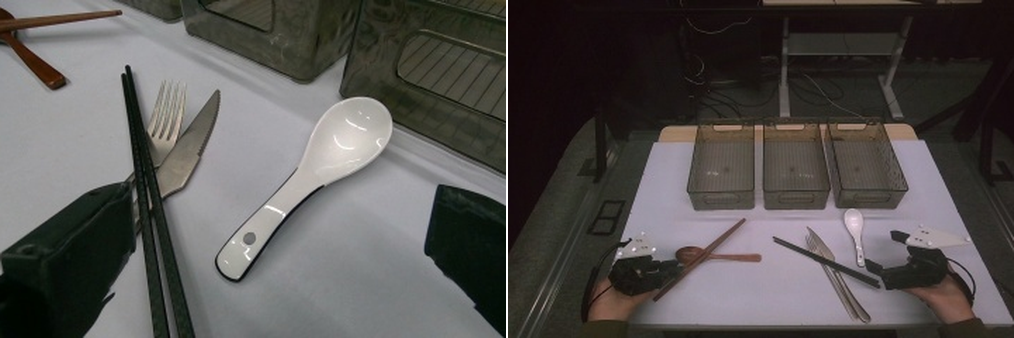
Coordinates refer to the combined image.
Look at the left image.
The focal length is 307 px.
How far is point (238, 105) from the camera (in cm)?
22.6
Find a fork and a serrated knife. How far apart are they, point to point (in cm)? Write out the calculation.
Fork: at (165, 120), depth ≈ 20.4 cm
Serrated knife: at (186, 151), depth ≈ 19.5 cm
Offset across the image ≈ 2.7 cm
Depth offset = 20.4 - 19.5 = 0.9 cm
Total distance = √(offset across the image² + depth offset²) = √(2.7² + 0.9²) = 2.8 cm
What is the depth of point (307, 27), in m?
0.208
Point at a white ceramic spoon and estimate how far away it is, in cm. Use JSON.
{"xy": [315, 169], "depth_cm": 16.9}
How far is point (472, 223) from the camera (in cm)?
7.3
